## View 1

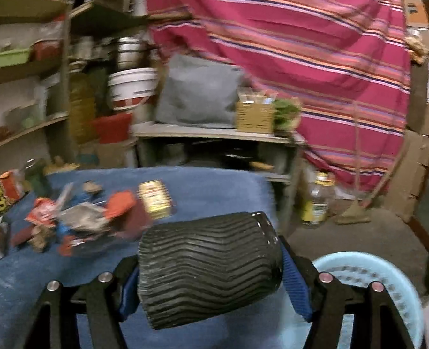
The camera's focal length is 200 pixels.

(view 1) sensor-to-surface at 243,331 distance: 0.163 m
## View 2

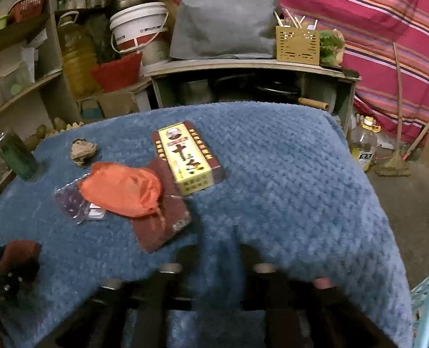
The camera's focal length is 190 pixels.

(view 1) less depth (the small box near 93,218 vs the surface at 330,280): the surface at 330,280
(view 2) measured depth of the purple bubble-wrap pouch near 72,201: 0.209 m
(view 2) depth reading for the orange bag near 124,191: 0.170 m
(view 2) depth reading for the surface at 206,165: 0.200 m
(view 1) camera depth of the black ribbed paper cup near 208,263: 0.084 m
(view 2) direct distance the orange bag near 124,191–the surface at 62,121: 0.806 m
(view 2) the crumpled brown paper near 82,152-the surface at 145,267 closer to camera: the surface at 145,267
